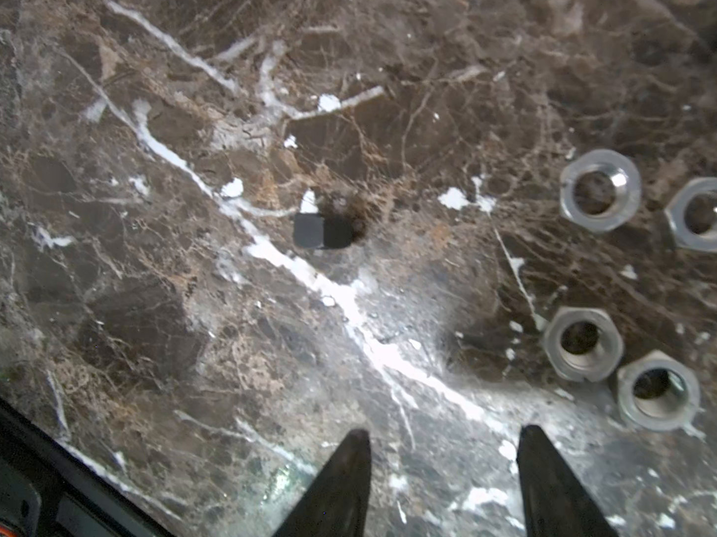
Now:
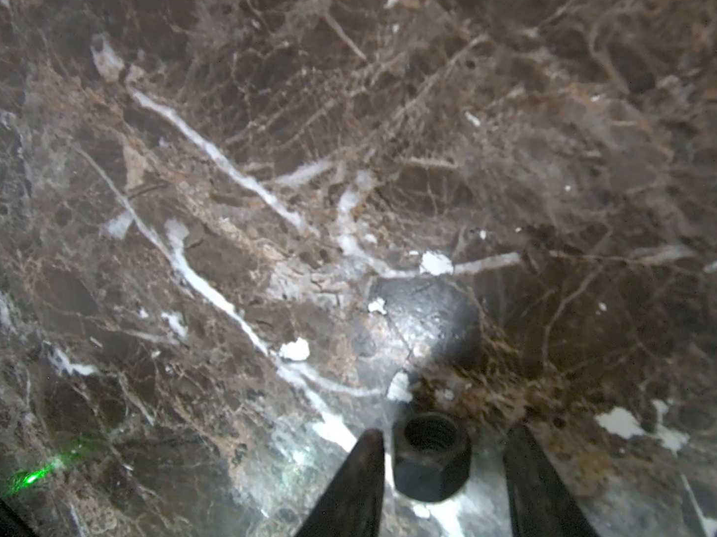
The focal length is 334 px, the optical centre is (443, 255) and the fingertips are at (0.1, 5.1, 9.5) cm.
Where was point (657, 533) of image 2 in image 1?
[483, 277]
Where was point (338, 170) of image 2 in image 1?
[260, 43]
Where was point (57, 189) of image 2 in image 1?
[43, 88]
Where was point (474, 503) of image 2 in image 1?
[364, 284]
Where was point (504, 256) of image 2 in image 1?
[373, 90]
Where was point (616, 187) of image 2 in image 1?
[437, 31]
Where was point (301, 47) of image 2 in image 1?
out of view
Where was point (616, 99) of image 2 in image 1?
out of view
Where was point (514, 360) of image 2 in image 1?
[384, 165]
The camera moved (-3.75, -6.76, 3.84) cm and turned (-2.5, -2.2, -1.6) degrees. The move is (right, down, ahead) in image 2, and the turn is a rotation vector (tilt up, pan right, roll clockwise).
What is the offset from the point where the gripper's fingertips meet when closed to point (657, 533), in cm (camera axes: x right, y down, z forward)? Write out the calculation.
In image 1: (483, 277)
Lens distortion: small
Corrected for the turn = (483, 277) rotated by (2.5, 2.2, 1.6) degrees = (496, 264)
Parallax in y = 264 - 533 = -269 px
Pixels from centre = 264 - 255 = 9 px
Depth = (focal length × move down - pixels from centre × move ahead) / parallax = (334 × (-6.76) - 9 × 3.84) / (-269) = (-2257.84 - 34.56) / (-269) = -2292.4 / (-269) = 8.5 cm
Right of the camera ≈ 5.5 cm
Down from the camera ≈ 6.6 cm
Offset = (right, down, depth) - fingertips = (5.5, 6.6, 8.5) - (0.1, 5.1, 9.5) = (5.4, 1.5, -1.0) cm
Between the fingers? no
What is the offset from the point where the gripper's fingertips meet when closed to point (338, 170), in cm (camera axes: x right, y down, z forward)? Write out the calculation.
In image 1: (260, 43)
Lens distortion: small, but non-square pixels can throw off triangulation
Depth by eye ≈ 10.1 cm
Right of the camera ≈ -3.2 cm
Down from the camera ≈ -2.4 cm
Offset = (right, down, depth) - fingertips = (-3.2, -2.4, 10.1) - (0.1, 5.1, 9.5) = (-3.3, -7.5, 0.6) cm
Between the fingers? no
